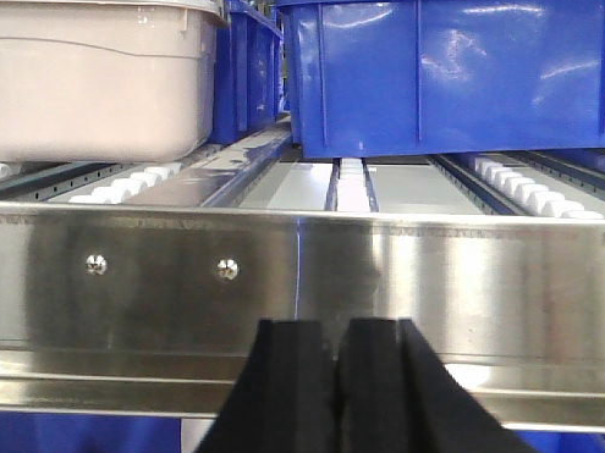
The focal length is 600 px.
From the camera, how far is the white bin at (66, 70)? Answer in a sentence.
Along the camera's viewing axis, the white bin at (66, 70) is 50.3 cm out.

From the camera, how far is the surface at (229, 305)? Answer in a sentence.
Along the camera's viewing axis, the surface at (229, 305) is 25.9 cm out.

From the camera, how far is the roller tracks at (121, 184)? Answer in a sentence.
Along the camera's viewing axis, the roller tracks at (121, 184) are 48.2 cm out.

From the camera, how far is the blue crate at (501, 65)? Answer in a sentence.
Along the camera's viewing axis, the blue crate at (501, 65) is 59.9 cm out.

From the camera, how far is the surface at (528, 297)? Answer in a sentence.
Along the camera's viewing axis, the surface at (528, 297) is 25.0 cm out.

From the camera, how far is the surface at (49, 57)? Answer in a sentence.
Along the camera's viewing axis, the surface at (49, 57) is 50.0 cm out.

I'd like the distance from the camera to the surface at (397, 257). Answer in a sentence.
The range from the camera to the surface at (397, 257) is 25.0 cm.

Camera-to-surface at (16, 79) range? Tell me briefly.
The surface at (16, 79) is at a depth of 50.9 cm.

